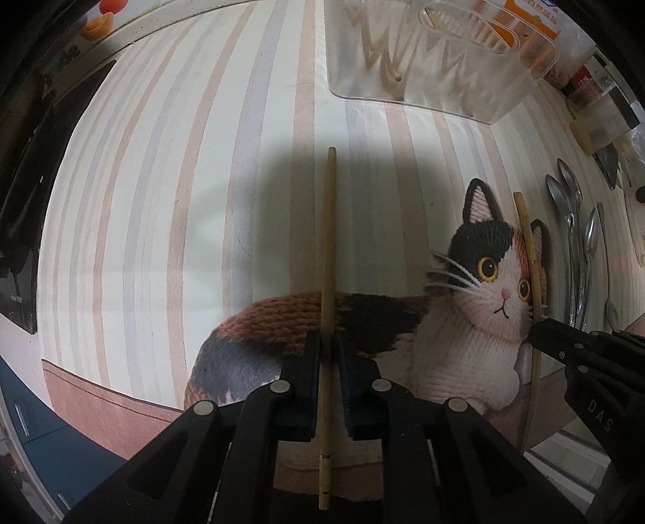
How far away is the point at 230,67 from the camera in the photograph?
150 millimetres

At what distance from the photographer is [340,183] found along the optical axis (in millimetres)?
140

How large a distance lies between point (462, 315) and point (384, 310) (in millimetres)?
51

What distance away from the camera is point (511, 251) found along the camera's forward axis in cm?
13.8

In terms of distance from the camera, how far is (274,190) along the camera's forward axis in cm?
13.9

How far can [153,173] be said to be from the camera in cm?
13.9

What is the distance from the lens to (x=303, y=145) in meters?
0.142

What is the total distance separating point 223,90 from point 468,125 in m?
0.198

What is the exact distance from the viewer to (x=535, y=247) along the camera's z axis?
0.452ft

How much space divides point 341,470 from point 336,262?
5.09 inches

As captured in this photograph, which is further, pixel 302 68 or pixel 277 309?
pixel 302 68

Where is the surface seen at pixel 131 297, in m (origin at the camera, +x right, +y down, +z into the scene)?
(-0.129, 0.017, 0.130)

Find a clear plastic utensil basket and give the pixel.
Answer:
(435, 68)

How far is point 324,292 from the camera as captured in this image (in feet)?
0.431

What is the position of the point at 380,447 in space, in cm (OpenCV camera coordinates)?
(3.5, 10.7, 12.2)

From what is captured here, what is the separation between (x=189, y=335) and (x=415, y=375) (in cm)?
13.3

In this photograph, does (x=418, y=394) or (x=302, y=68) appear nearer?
(x=418, y=394)

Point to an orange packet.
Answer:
(533, 13)

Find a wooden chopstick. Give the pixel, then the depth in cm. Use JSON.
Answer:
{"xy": [329, 241], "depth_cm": 13.6}
